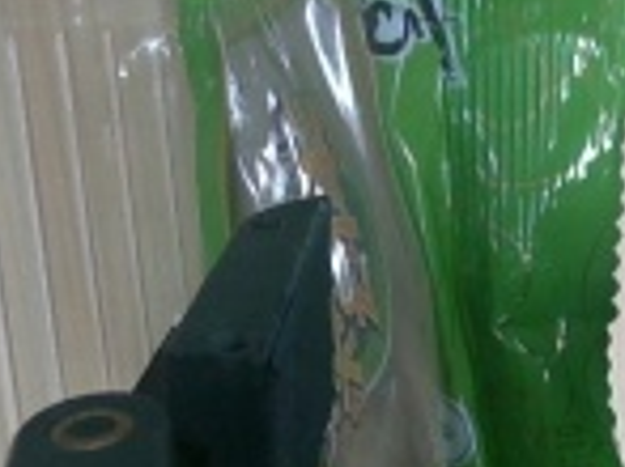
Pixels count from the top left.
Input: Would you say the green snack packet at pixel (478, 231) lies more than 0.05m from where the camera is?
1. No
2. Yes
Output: 2
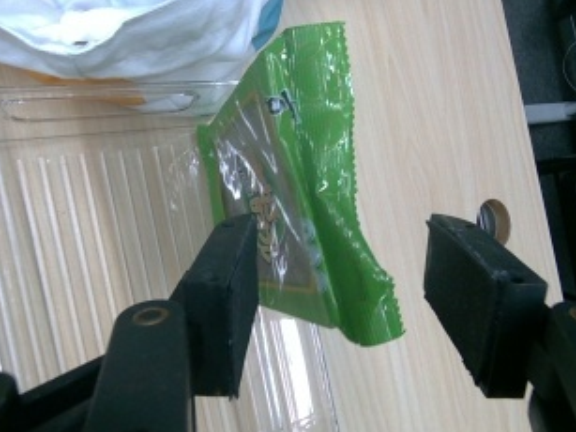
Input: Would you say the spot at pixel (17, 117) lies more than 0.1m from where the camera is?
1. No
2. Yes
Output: 2
